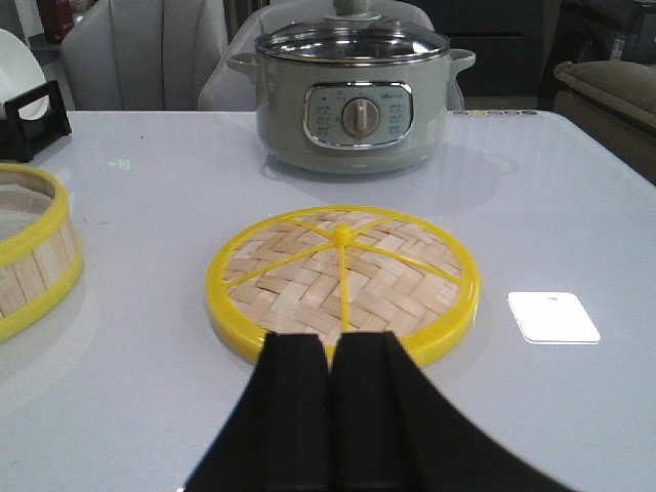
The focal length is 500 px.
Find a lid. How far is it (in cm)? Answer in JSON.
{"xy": [297, 43], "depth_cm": 59.0}
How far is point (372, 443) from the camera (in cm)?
8.0
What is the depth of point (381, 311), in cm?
35.5
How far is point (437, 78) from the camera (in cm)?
57.6
